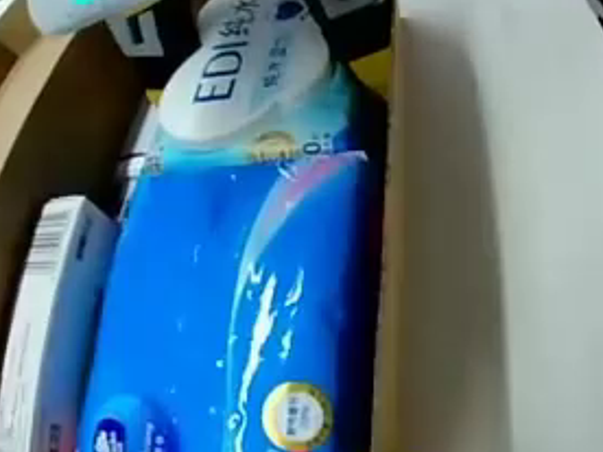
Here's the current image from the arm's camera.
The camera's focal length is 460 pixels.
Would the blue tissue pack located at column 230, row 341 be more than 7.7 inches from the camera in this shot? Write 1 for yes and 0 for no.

0

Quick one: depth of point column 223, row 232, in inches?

5.9 inches.

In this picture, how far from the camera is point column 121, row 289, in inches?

Maybe 6.1 inches.

